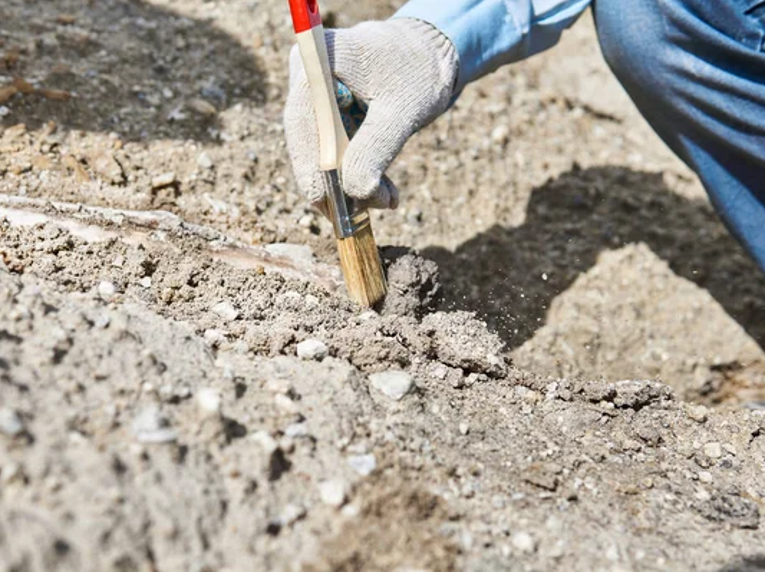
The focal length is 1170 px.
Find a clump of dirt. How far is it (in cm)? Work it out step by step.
Location: (409, 283)
Edges: (399, 248), (419, 317)
Size in the image = sqrt((419 - 399)^2 + (317 - 248)^2) = 72 px
Actual size: about 4.6 cm
Distance = focal length * actual size / size in the image = 1170 * 4.6 / 72 = 74.8 cm
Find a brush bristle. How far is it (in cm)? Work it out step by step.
Location: (362, 267)
Edges: (355, 234), (371, 306)
Size in the image = sqrt((371 - 355)^2 + (306 - 234)^2) = 74 px
Actual size: about 4.6 cm
Distance = focal length * actual size / size in the image = 1170 * 4.6 / 74 = 72.7 cm
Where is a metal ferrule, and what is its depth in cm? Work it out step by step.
Location: (343, 208)
Edges: (327, 171), (353, 234)
Size in the image = sqrt((353 - 327)^2 + (234 - 171)^2) = 68 px
Actual size: about 4.2 cm
Distance = focal length * actual size / size in the image = 1170 * 4.2 / 68 = 72.3 cm
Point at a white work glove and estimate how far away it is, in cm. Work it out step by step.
Location: (389, 96)
Edges: (307, 198), (426, 23)
Size in the image = sqrt((426 - 307)^2 + (198 - 23)^2) = 212 px
Actual size: about 13.6 cm
Distance = focal length * actual size / size in the image = 1170 * 13.6 / 212 = 75.1 cm
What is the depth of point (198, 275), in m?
0.737
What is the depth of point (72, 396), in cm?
57.5
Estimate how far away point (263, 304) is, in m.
0.723
